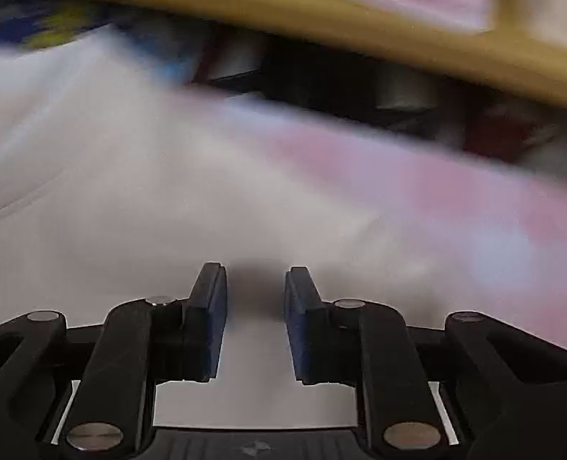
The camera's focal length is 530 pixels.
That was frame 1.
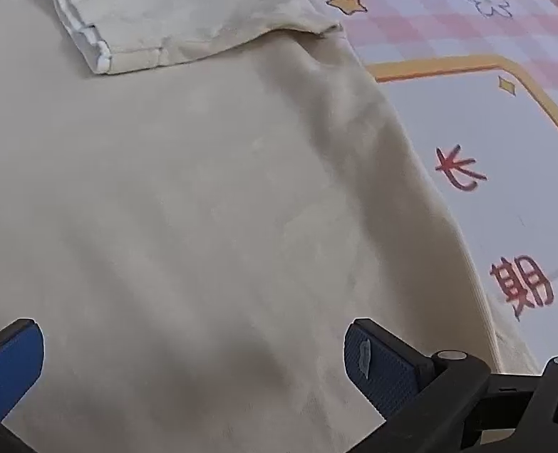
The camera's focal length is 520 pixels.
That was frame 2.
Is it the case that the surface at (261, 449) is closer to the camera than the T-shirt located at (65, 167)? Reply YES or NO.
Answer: YES
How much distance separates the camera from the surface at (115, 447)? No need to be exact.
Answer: The depth is 6 inches.
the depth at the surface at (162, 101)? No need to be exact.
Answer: 9 inches.
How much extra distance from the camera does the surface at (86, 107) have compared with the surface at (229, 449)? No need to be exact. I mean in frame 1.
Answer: My estimate is 5 inches.
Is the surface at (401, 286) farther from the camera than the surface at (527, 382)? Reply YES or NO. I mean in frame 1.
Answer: YES
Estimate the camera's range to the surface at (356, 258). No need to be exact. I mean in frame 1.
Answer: 7 inches from the camera.
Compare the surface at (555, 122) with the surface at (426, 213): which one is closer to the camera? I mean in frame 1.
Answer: the surface at (426, 213)
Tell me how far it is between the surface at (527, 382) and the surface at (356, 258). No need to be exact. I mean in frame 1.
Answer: approx 4 inches
